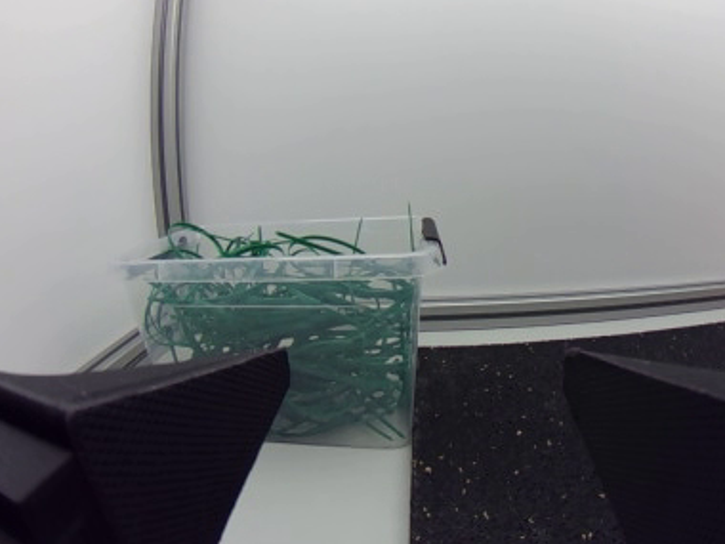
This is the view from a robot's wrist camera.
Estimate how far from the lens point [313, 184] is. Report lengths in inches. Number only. 24.6
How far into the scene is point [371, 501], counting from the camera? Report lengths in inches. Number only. 11.4
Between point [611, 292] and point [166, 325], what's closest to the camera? point [166, 325]
